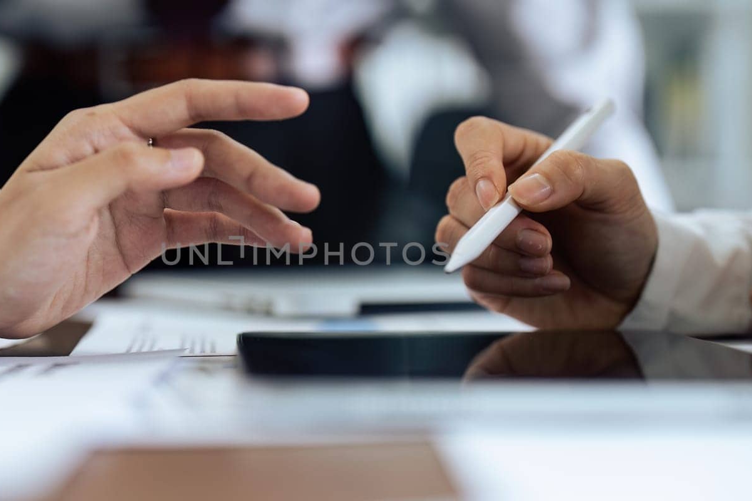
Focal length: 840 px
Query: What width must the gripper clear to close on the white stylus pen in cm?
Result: It's about 0.8 centimeters across.
